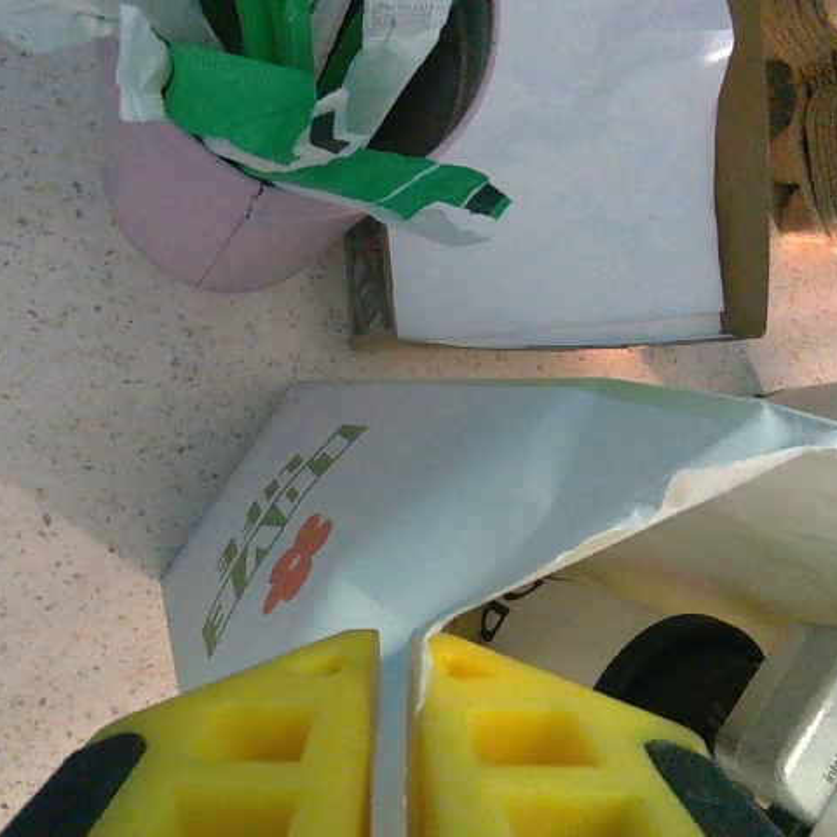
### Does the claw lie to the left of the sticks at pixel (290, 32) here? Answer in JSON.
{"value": false}

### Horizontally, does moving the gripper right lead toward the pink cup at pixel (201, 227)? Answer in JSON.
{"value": false}

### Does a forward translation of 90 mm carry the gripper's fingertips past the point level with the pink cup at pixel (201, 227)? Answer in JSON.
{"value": false}

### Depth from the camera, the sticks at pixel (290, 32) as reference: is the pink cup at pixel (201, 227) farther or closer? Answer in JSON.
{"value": "farther"}

